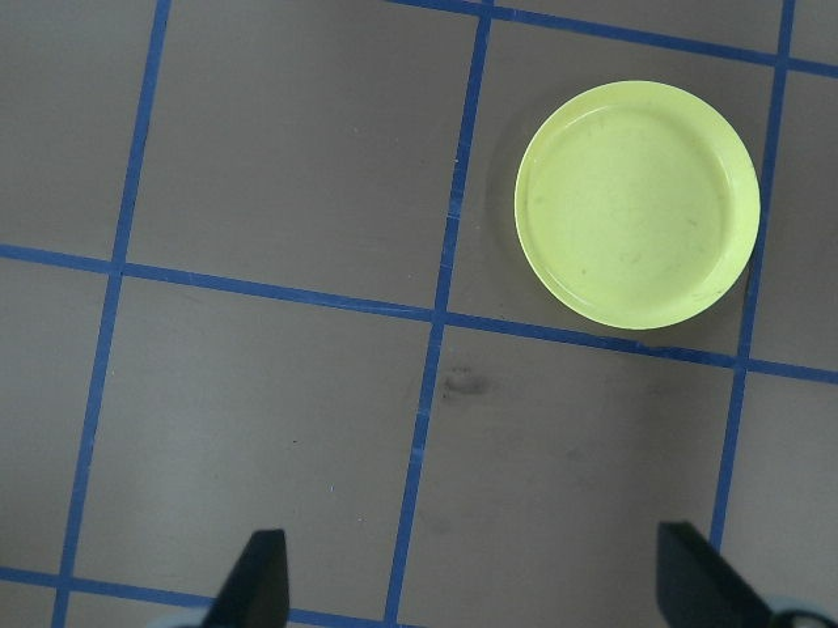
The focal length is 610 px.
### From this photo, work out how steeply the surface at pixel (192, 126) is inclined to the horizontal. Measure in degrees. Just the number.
0

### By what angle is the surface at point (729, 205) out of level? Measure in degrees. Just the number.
26

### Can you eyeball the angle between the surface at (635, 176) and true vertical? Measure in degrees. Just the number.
89

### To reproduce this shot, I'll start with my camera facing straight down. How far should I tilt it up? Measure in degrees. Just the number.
1

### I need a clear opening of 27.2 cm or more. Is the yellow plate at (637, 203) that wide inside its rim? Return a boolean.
False

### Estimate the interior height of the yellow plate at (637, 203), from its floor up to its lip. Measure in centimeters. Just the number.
1.4

